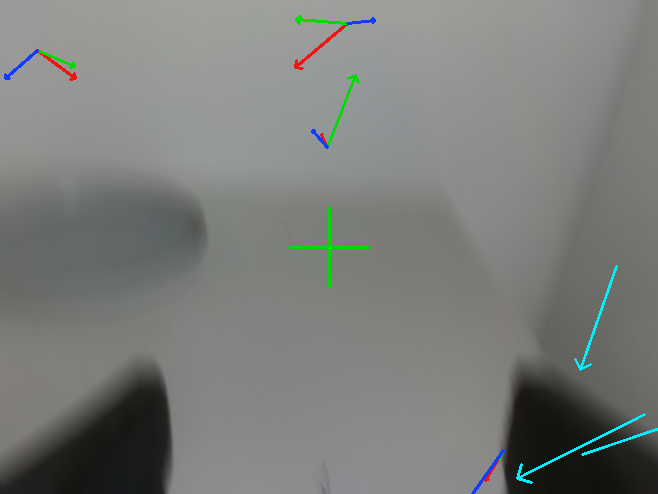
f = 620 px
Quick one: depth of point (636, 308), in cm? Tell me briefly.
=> Measured from the camera, point (636, 308) is 59.0 cm away.
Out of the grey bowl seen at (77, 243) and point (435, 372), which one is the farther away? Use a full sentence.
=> Of the grey bowl seen at (77, 243) and point (435, 372), the one sitting further away is the grey bowl seen at (77, 243).
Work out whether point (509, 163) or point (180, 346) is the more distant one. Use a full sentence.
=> Of point (509, 163) and point (180, 346), the more remote from the camera is point (509, 163).
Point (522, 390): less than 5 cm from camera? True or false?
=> False.
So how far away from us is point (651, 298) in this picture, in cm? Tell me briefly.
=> Looking through the camera, point (651, 298) is about 56.8 cm away.
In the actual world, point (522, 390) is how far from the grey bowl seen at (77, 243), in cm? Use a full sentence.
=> In the real scene, point (522, 390) and the grey bowl seen at (77, 243) are separated by 45.0 cm, point to point.
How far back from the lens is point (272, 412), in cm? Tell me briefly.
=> From the lens, point (272, 412) is about 35.4 cm away.
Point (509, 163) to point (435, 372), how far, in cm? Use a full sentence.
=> Measured in 3D, the distance from point (509, 163) to point (435, 372) is 33.6 cm.
